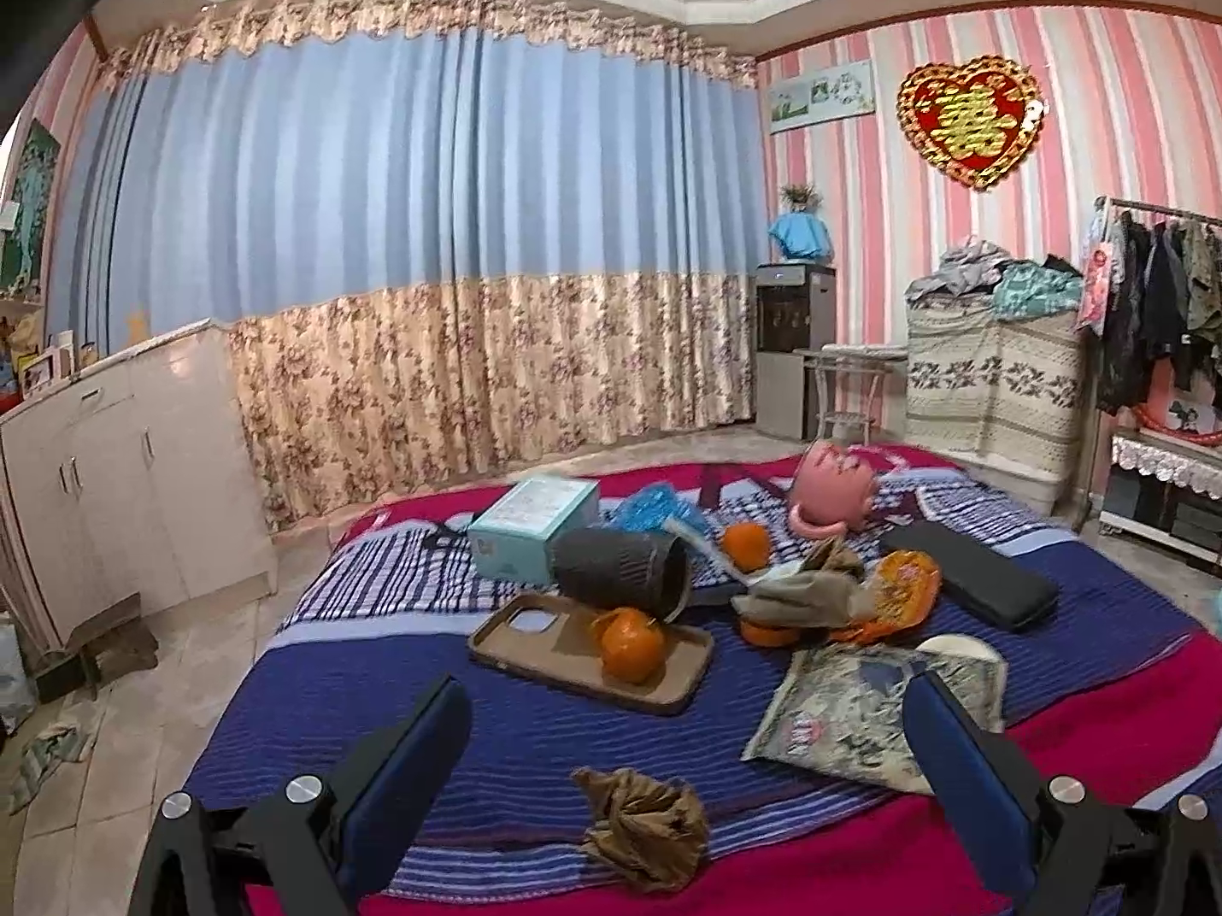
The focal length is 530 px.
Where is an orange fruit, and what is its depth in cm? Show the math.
Position in the image: (632, 646)
Edge pixels: (620, 608), (642, 682)
Apparent size = √((642 − 620)² + (682 − 608)²) = 77 px
Physical size ≈ 4.6 cm
Depth = focal length × physical size ÷ apparent size = 530 × 4.6 ÷ 77 = 31.7 cm
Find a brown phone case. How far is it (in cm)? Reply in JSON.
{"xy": [590, 655], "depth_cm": 31.8}
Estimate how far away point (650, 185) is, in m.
2.390
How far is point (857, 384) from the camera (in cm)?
263.1
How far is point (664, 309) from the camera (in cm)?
269.7
